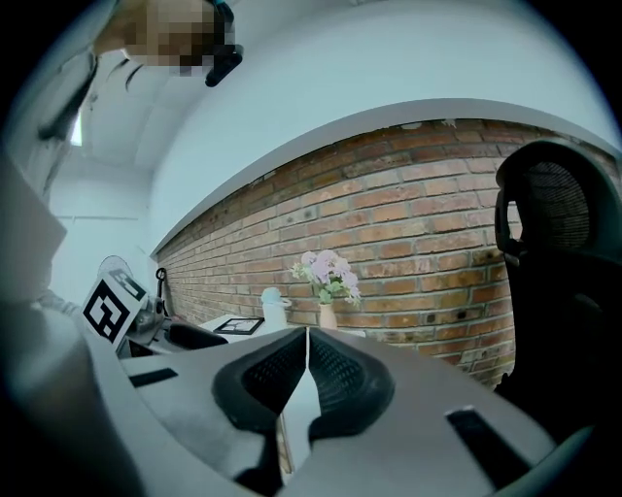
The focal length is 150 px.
### Camera distance of the spot at pixel (x=269, y=221) (inches)? Number only.
24.8

### the depth at the spot at pixel (x=189, y=257) (inches)? Number only.
42.6

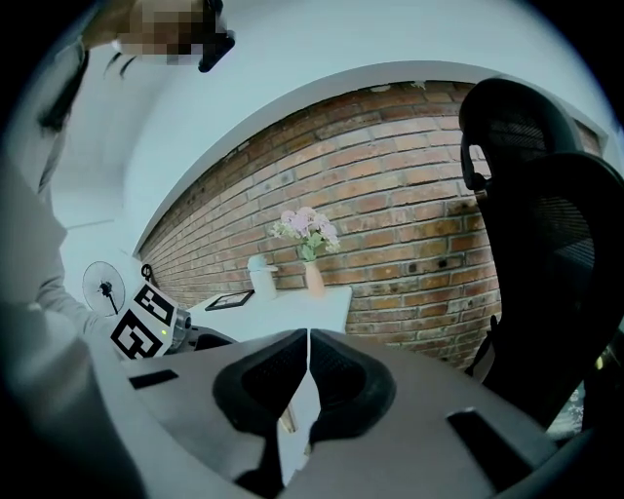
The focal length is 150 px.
### Camera distance of the spot at pixel (x=304, y=221) (inches)? Number only.
15.4

### the depth at the spot at pixel (x=372, y=219) (inches)? Number only.
17.8

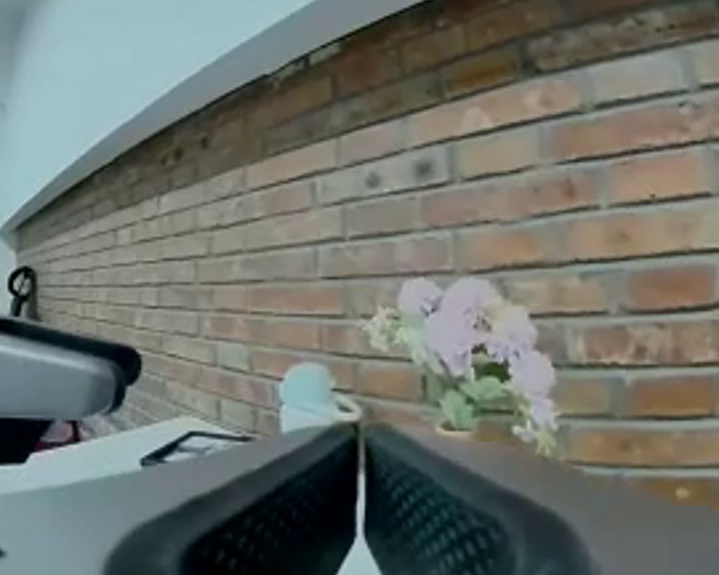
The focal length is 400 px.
### Camera distance of the spot at pixel (x=392, y=67) (inches)? Number only.
20.9

### the depth at the spot at pixel (x=131, y=65) (inches)? Number only.
28.4

